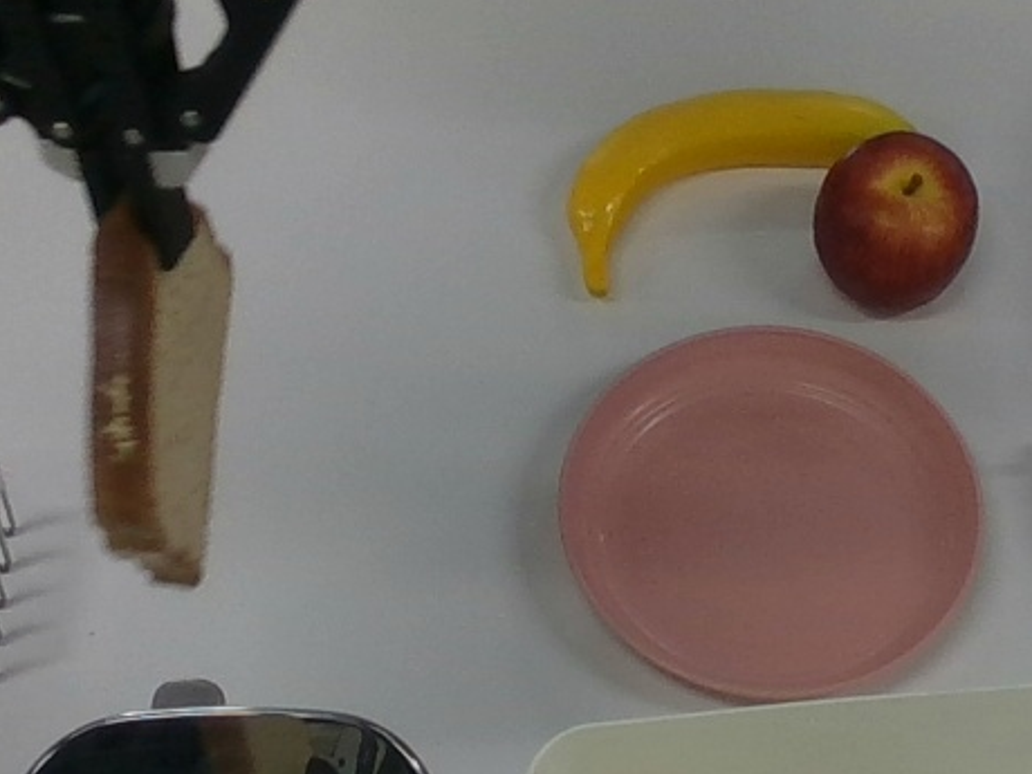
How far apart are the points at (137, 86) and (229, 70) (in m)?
0.028
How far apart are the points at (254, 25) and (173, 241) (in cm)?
8.2
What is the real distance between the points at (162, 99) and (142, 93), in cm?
0.9
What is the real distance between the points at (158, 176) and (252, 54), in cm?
5.7
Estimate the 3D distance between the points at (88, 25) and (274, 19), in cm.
5.0
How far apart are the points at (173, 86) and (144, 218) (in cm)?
3.9
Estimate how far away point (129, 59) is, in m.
0.518
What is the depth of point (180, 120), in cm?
53.3
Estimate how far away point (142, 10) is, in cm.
51.4
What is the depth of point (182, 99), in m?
0.529
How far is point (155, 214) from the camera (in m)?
0.563
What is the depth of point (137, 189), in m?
0.554
